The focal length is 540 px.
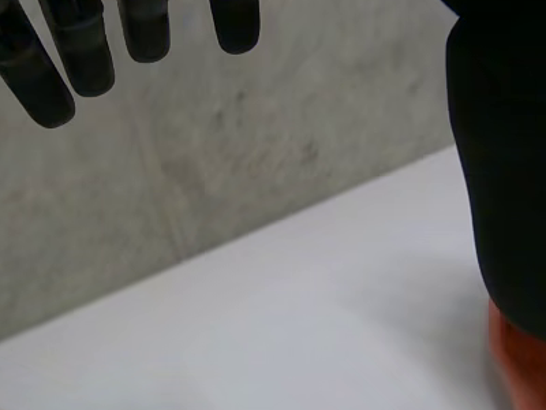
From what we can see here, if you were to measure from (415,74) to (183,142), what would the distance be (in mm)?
378

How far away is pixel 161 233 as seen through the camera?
2.120 feet

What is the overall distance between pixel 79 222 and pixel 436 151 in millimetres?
544

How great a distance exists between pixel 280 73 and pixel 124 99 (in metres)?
0.207

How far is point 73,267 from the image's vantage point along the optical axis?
1.962 ft

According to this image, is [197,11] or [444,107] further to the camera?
[444,107]

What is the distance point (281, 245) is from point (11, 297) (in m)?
0.313

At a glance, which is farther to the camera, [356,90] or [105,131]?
[356,90]

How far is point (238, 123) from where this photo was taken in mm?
682

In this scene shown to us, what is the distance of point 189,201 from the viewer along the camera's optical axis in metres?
0.659

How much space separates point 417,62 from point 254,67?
271 millimetres

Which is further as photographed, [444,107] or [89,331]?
[444,107]

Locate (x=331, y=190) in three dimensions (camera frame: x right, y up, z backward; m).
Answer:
(0.080, 0.019, -0.760)

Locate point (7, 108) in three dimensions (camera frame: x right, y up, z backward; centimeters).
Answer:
(-27.5, 10.0, -55.0)

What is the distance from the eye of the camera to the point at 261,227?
0.709 m

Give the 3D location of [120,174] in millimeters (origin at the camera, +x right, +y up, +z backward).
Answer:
(-176, 35, -615)

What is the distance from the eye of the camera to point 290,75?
0.712m

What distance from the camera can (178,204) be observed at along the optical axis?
2.141 ft

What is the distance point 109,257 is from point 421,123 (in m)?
0.500

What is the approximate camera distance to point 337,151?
76.0 cm

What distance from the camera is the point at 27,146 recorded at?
56.3 centimetres
